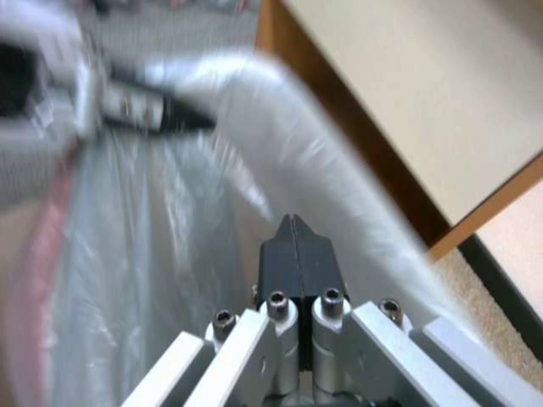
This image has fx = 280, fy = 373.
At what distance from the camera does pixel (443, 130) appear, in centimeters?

The depth is 27.4 cm.

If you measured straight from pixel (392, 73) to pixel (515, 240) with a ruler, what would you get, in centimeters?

About 47.2 cm apart.

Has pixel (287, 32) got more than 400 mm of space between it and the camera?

yep

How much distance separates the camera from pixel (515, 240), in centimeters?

It's roughly 55.7 cm from the lens.

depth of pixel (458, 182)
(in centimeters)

Maybe 27.6 cm.

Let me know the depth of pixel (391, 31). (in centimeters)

I'd estimate 29.1 cm.

